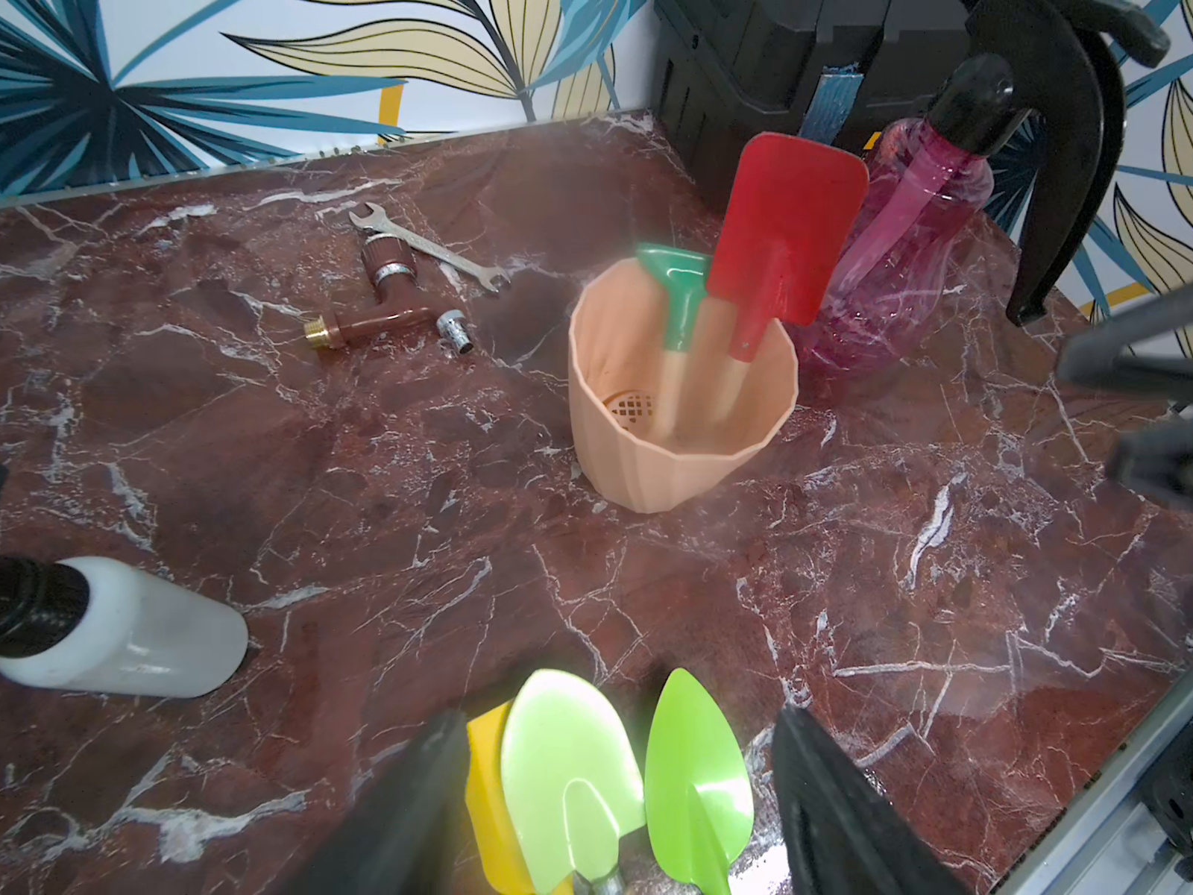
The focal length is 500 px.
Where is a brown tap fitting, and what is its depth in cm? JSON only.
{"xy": [407, 306], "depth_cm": 38.9}
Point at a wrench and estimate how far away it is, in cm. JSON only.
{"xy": [492, 274], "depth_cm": 44.0}
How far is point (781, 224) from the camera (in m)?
0.274
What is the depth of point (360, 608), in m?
0.314
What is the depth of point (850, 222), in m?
0.258
